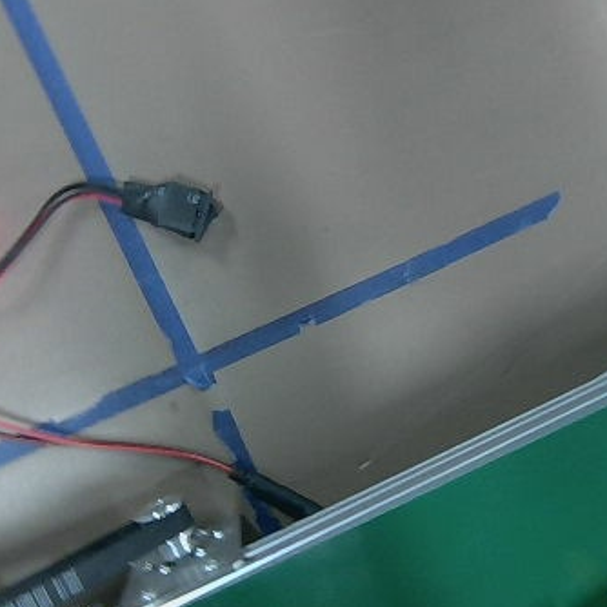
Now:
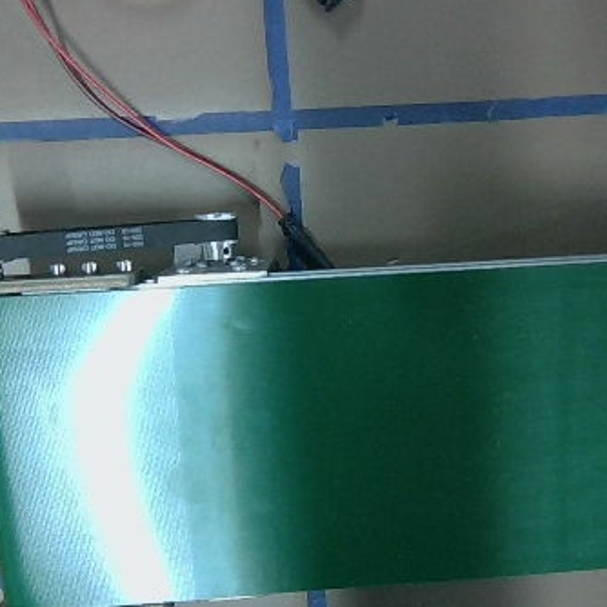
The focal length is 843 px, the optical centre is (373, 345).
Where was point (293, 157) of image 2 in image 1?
[219, 401]
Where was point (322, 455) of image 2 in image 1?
out of view
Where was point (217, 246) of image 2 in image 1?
[174, 543]
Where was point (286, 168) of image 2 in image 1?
[215, 415]
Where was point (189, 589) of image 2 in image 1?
out of view
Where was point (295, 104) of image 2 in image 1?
[200, 347]
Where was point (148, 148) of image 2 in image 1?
[56, 454]
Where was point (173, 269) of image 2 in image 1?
[135, 592]
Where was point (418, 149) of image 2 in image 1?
[347, 341]
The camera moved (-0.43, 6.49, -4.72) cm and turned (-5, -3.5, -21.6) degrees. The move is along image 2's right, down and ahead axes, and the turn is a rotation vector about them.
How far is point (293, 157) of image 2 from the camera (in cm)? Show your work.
In image 1: (219, 401)
Lens distortion: small
Corrected for the turn = (219, 401) rotated by (5, 3.5, 21.6) degrees = (274, 278)
Disparity in y = 278 - 157 = 121 px
Pixels from centre = 278 - 345 = -67 px
Depth = (focal length * move down - pixels from centre * move ahead) / disparity = (843 * 6.49 - (-67) * (-4.72)) / 121 = (5471.07 - 316.24) / 121 = 5154.83 / 121 = 42.6 cm
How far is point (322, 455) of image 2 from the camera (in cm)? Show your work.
In image 1: out of view, so can't triangulate
Estimated depth ~ 38.3 cm
